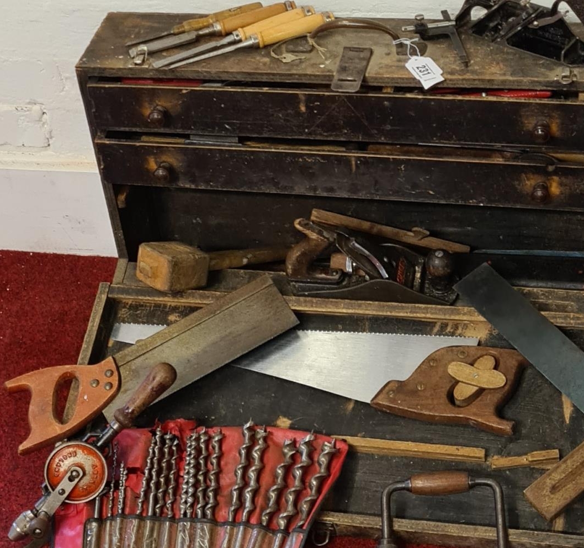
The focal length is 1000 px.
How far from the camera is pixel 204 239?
2.62 metres

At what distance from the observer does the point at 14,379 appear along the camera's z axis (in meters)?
2.30

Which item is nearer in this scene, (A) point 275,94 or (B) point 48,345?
(A) point 275,94

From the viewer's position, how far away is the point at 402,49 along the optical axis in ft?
7.15

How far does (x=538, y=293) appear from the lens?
2347mm

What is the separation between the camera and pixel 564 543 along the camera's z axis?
2.03 m

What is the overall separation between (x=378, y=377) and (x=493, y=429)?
289 millimetres

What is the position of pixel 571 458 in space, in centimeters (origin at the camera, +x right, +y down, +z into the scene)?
(59, 39, 208)

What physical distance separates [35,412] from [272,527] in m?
0.60

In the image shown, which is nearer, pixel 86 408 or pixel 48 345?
pixel 86 408

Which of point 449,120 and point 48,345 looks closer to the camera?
point 449,120

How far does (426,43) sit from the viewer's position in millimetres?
2188

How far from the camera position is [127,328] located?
246 cm

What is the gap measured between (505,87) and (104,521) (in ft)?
4.12

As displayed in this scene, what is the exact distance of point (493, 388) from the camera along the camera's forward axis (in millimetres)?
2179

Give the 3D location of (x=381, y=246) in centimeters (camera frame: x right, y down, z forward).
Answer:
(21, -7, 239)

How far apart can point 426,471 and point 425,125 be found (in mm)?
746

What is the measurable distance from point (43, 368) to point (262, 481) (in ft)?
1.95

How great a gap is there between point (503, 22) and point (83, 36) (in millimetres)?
1043

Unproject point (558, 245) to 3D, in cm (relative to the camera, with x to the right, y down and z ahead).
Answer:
(64, -7, 238)

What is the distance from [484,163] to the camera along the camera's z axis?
214cm
